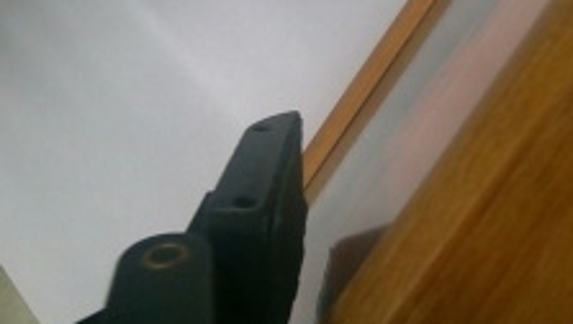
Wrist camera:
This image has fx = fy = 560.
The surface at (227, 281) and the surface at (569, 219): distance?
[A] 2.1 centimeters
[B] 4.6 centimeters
B
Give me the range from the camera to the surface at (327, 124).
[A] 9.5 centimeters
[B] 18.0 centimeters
B
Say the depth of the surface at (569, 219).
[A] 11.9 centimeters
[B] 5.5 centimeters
B
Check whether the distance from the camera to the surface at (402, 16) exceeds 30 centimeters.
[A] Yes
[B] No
B
